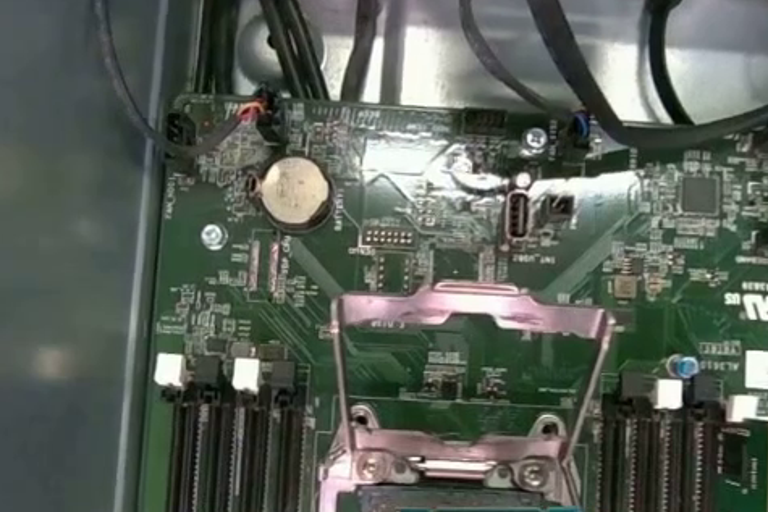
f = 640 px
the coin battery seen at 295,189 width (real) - 0.9 inches
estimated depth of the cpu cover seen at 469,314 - 7.6 inches
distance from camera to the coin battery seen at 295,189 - 7.4 inches
